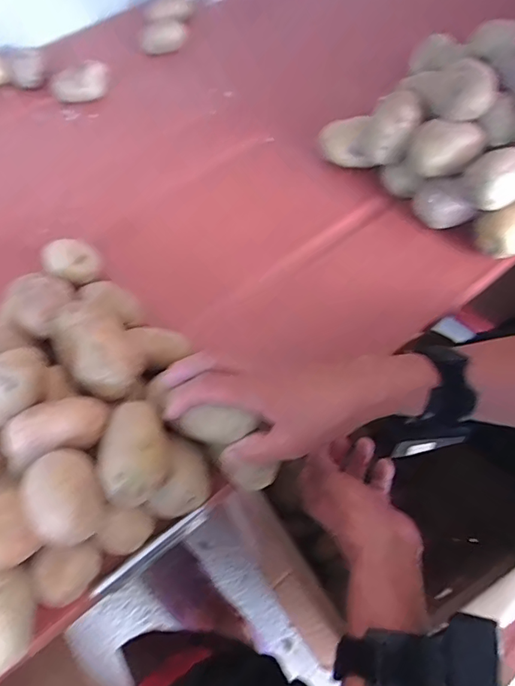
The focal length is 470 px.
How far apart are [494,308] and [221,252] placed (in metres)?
0.469

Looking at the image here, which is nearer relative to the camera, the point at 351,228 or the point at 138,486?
the point at 138,486

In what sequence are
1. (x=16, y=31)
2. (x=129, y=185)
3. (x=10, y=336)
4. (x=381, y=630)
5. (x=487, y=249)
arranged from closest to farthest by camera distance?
(x=381, y=630) < (x=10, y=336) < (x=487, y=249) < (x=129, y=185) < (x=16, y=31)

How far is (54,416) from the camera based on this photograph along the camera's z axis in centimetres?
36.8

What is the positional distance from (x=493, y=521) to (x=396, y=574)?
45.4 cm

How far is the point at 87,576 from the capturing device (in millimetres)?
362

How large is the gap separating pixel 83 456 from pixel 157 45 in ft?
2.213

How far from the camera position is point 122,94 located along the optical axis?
0.722 metres

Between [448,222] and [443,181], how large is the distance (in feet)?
0.144

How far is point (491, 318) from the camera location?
80.6 centimetres

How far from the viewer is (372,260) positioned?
20.43 inches

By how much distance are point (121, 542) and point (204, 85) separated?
2.077ft

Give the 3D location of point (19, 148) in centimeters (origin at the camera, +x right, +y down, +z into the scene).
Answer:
(-33.4, -27.3, 66.5)

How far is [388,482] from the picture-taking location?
17.01 inches

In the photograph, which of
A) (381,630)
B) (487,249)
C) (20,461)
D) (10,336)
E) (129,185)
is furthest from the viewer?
(129,185)

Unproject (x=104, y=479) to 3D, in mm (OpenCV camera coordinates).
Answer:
(-108, 97, 334)

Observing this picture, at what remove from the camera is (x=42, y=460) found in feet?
1.080

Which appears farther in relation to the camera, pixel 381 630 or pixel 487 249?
pixel 487 249

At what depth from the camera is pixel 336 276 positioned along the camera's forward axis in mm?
571

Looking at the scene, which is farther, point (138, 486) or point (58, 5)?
point (58, 5)

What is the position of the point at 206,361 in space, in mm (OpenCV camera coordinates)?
(-41, 15, 381)

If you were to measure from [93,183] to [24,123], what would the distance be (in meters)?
0.141

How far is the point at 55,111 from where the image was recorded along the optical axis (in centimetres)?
67.4
